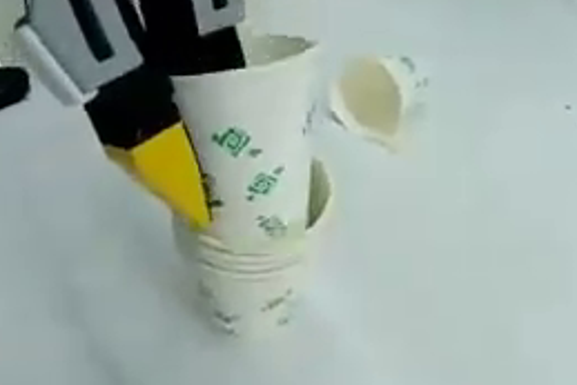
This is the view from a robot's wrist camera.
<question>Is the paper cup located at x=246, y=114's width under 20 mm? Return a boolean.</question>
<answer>False</answer>
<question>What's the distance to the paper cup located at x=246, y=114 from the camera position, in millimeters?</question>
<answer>162</answer>
